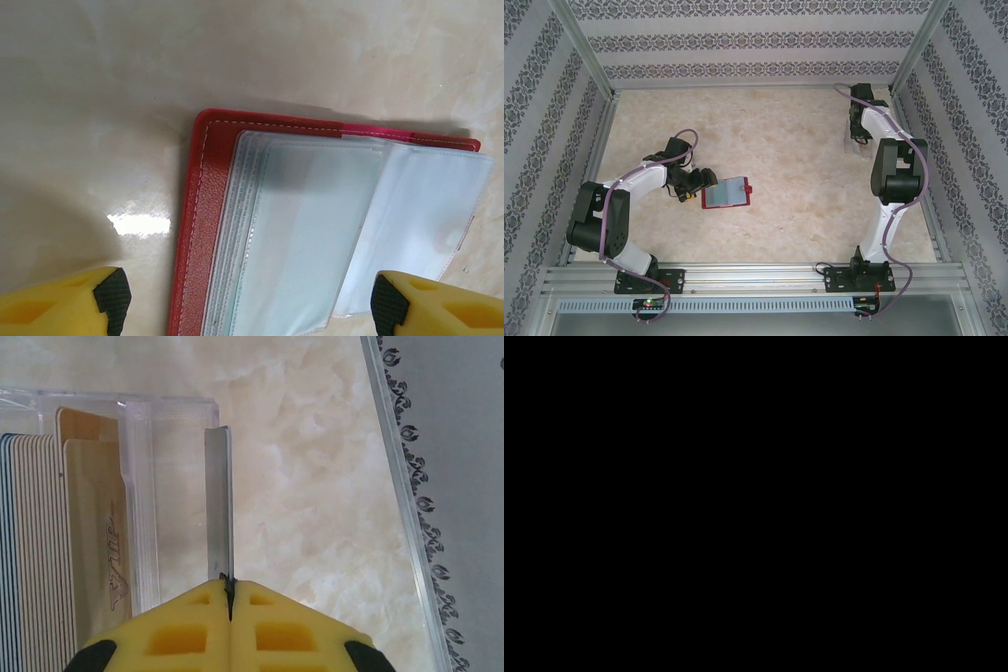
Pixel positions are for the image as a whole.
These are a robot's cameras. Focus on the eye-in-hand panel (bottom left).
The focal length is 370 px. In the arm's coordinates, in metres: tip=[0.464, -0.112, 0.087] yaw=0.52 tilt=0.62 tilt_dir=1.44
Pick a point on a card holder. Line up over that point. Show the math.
Card holder: at (175, 412)
Spot straight below the gripper: (163, 546)
Offset right in the picture ~ 0.005 m
Offset up in the picture ~ 0.061 m
Picture right, in the arm's axes = (cos(yaw), sin(yaw)) = (cos(0.52), sin(0.52)) = (0.868, 0.497)
Picture up, in the arm's axes = (-sin(yaw), cos(yaw)) = (-0.497, 0.868)
Move = offset right * picture right + offset up * picture up = 0.005 * (0.868, 0.497) + 0.061 * (-0.497, 0.868) = (-0.026, 0.055) m
Goal = tip + move = (0.464, -0.112) + (-0.026, 0.055) = (0.438, -0.057) m
Distance to move = sqrt((-0.026)**2 + 0.055**2) = 0.061 m
Lined up to begin with (within 0.02 m)? 0.061 >= 0.02, so no
